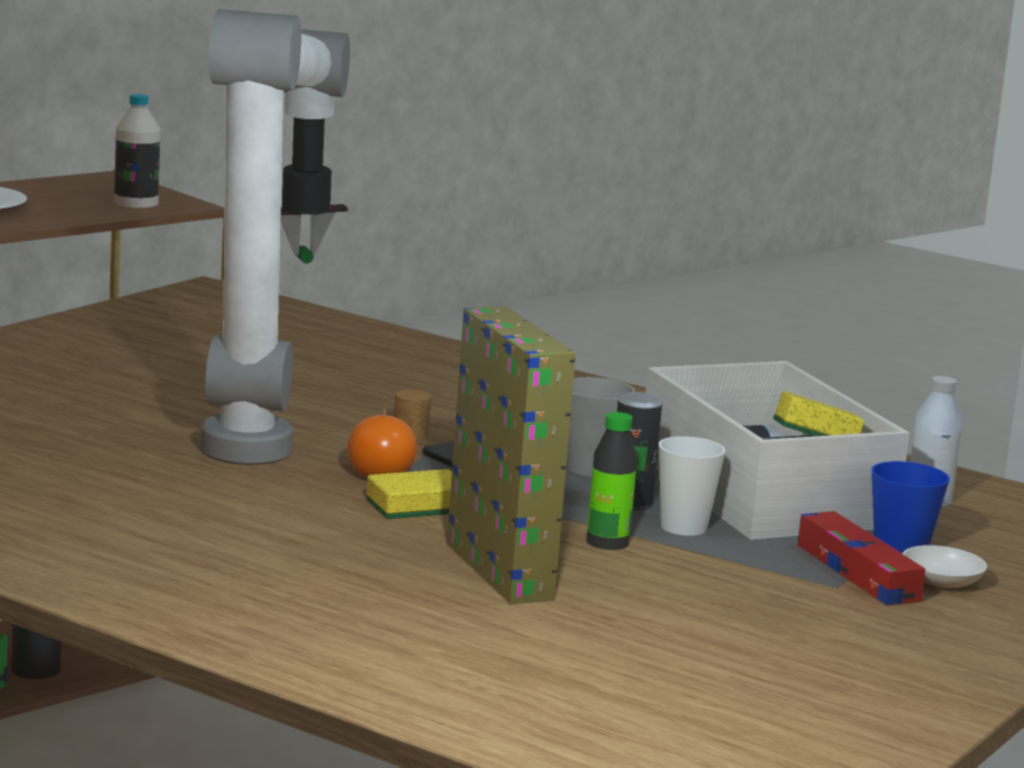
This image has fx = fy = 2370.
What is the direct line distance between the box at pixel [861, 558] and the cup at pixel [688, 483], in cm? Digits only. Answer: 23
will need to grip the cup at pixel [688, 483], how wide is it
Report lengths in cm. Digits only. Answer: 6
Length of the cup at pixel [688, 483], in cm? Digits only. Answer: 12
